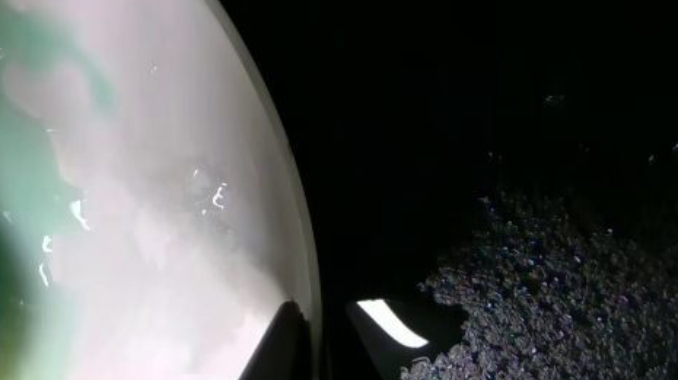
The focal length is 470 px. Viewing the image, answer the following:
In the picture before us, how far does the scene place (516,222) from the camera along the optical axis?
10.1cm

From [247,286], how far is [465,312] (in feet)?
0.161

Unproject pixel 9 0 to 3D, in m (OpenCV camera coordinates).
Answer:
(-0.071, -0.041, 0.095)

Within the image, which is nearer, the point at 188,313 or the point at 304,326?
the point at 304,326

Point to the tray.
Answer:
[543,83]

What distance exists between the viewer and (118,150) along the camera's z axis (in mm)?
102

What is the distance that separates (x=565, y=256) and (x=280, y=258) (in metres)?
0.060

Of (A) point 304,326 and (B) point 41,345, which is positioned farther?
(B) point 41,345

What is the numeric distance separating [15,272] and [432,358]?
0.107 meters

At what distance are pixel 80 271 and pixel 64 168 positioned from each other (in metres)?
0.026

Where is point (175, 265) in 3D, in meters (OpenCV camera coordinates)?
(-0.038, 0.018, 0.108)

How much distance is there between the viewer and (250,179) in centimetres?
10.1

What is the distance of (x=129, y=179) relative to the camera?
104mm

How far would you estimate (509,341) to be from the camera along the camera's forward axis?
0.358 feet

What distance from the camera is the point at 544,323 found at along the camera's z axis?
107 mm

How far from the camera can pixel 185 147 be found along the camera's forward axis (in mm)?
100

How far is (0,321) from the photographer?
12.2 centimetres
